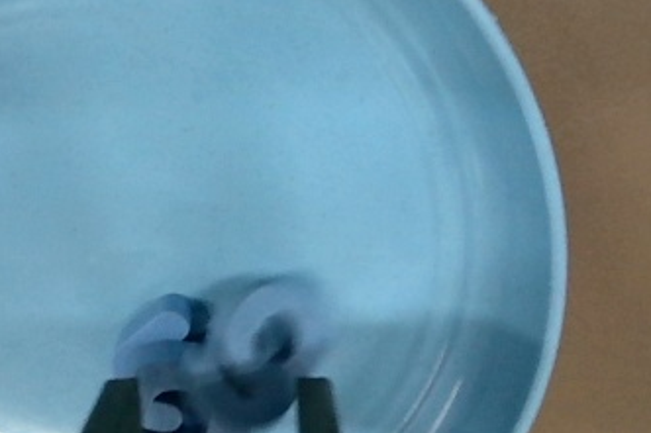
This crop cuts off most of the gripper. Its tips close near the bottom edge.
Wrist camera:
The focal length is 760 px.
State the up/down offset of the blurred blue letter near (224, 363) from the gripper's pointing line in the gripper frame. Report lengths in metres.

0.010 up

